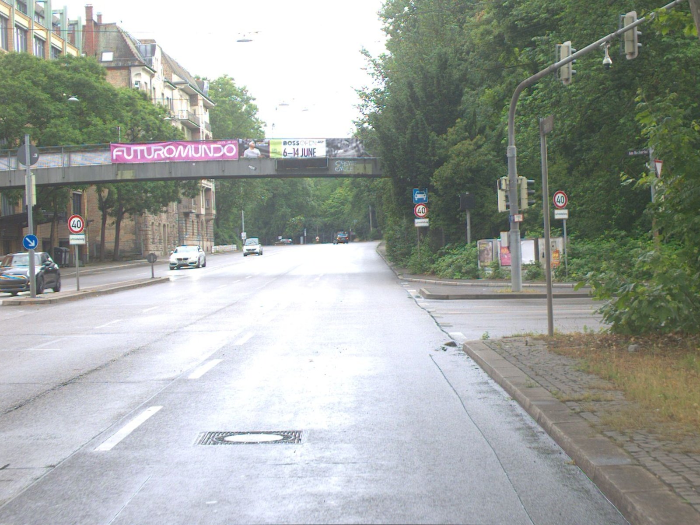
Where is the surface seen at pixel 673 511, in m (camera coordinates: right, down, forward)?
(1.67, 1.28, 7.76)

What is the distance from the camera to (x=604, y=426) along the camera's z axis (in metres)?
11.0

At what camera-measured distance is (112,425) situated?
1301 cm

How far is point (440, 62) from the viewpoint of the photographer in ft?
218

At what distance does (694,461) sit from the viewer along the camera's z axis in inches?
373

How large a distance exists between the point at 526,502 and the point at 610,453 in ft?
4.42

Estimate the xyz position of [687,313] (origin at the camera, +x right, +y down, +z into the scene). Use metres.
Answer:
(4.01, 0.59, 17.80)

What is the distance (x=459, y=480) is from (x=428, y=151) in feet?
168

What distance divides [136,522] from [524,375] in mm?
8158

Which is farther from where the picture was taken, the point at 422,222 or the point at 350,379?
the point at 422,222

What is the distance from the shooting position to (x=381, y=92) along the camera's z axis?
224 feet

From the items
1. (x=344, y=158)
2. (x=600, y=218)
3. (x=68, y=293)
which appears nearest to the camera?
(x=68, y=293)

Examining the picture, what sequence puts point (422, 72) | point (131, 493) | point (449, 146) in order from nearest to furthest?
1. point (131, 493)
2. point (449, 146)
3. point (422, 72)

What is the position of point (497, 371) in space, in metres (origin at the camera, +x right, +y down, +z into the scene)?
(1.69, 1.24, 17.22)

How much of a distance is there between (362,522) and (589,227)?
47735 millimetres

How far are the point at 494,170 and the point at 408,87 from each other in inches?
372

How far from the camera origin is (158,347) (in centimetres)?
2282

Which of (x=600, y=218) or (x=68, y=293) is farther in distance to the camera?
(x=600, y=218)

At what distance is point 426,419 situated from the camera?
13.0 m

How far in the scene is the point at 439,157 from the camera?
2340 inches

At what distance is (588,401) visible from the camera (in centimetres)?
1290

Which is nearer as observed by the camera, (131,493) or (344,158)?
(131,493)

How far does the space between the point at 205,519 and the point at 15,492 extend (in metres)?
1.61
